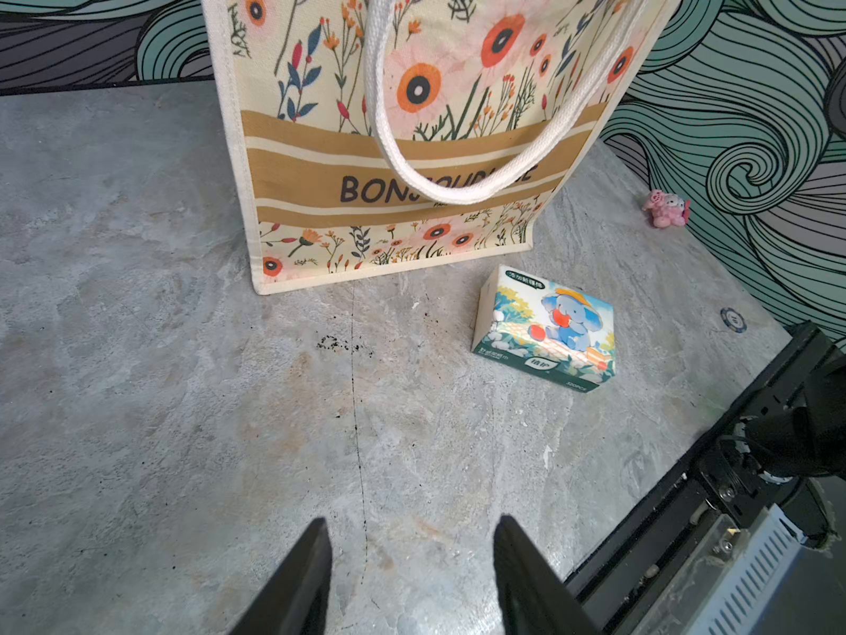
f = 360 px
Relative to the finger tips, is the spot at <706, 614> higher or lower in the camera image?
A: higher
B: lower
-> B
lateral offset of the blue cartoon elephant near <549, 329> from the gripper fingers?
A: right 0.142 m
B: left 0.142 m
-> A
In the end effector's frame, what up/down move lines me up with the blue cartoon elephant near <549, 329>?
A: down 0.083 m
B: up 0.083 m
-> A
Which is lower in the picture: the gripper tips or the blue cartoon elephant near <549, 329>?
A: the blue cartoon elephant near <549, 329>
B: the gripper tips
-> B
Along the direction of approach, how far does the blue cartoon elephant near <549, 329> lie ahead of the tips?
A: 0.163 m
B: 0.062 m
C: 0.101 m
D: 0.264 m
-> D
